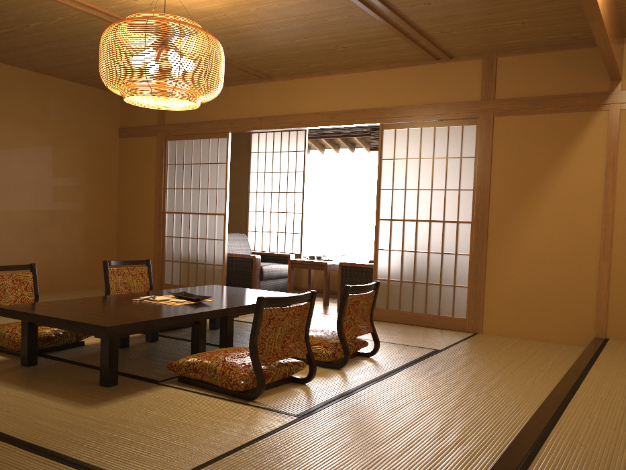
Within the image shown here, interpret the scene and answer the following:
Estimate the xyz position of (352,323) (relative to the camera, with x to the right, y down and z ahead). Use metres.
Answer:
(0.26, 0.58, 3.89)

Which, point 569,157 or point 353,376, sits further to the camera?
point 569,157

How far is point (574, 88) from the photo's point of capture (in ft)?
16.2

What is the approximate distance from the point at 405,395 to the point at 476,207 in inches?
101

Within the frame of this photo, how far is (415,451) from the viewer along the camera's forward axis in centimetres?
243

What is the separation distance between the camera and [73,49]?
5772 millimetres

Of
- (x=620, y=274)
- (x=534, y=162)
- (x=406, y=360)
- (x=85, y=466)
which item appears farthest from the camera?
(x=534, y=162)

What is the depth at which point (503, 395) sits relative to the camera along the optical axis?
3.33 metres

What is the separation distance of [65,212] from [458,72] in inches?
187

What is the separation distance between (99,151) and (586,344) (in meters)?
5.94

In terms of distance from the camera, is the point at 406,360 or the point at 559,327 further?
the point at 559,327

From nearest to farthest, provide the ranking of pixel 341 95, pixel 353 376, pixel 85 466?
pixel 85 466 < pixel 353 376 < pixel 341 95

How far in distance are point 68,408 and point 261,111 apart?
4410mm

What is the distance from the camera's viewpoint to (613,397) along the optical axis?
9.95 feet

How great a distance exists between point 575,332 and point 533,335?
1.10 feet

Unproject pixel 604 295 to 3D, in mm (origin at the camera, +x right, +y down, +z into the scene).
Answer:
(2367, 494, 4796)

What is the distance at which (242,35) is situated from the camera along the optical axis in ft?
16.8

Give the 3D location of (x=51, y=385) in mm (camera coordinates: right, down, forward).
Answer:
(-1403, 808, 3182)

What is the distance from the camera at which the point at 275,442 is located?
247cm

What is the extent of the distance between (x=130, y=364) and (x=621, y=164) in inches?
158

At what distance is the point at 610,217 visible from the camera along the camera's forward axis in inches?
188

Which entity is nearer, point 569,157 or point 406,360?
point 406,360

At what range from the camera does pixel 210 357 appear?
3294mm
